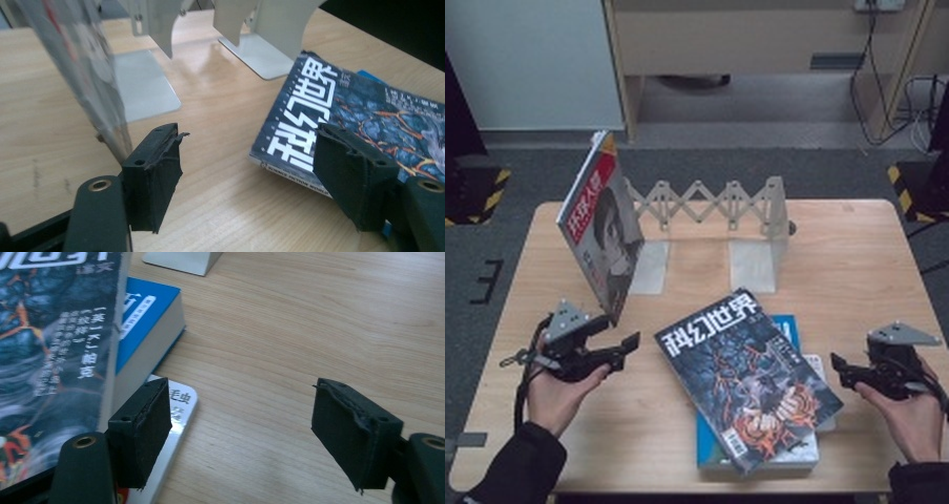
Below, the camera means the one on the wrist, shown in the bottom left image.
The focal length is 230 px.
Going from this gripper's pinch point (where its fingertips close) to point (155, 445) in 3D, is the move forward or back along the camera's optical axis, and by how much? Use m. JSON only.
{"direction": "back", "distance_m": 0.029}

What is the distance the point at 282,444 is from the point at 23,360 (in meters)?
0.16

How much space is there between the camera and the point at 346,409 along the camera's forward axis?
0.251 feet

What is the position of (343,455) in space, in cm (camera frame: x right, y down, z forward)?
(4.3, 2.7, 7.9)

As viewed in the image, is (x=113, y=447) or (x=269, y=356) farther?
(x=269, y=356)

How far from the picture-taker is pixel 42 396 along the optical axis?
0.12 meters

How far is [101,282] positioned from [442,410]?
0.26 meters

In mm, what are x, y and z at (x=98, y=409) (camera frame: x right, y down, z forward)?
(-61, 16, 111)

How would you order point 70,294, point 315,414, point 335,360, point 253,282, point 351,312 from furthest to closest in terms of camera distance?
point 253,282, point 351,312, point 335,360, point 70,294, point 315,414

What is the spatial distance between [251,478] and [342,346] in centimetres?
13.2

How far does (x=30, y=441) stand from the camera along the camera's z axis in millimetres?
103

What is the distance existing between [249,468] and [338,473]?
5.6 centimetres

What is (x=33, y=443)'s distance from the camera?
103mm

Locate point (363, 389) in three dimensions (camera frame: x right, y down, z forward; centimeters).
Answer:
(10.7, 0.9, 17.1)

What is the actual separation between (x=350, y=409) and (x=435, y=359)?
171mm

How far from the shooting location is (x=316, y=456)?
0.15 metres

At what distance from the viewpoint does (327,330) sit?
202 millimetres

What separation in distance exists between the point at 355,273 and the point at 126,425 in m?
0.28

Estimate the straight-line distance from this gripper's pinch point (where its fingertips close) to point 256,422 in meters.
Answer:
0.06

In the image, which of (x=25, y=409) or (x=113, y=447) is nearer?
(x=113, y=447)

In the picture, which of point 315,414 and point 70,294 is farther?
point 70,294

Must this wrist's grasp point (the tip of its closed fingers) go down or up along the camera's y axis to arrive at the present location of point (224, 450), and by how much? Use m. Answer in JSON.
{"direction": "down", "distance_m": 0.041}

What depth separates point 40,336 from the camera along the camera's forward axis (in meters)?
0.14

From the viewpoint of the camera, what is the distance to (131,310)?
0.16m

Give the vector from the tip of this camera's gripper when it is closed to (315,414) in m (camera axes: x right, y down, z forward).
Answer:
(0.031, 0.009, -0.015)

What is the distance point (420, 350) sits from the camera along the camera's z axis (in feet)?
0.61

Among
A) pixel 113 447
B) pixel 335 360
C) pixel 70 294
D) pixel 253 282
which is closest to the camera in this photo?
pixel 113 447
